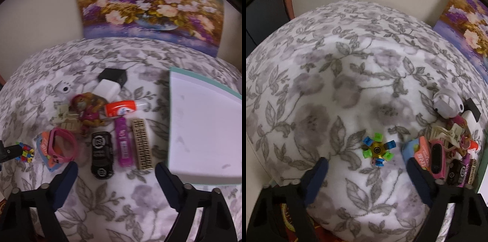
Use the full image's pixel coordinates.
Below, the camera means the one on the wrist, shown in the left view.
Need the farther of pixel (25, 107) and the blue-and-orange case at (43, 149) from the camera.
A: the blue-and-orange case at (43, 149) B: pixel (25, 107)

B

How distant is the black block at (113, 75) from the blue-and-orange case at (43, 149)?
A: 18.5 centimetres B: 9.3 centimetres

A

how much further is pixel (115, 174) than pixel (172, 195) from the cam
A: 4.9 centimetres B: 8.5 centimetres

B

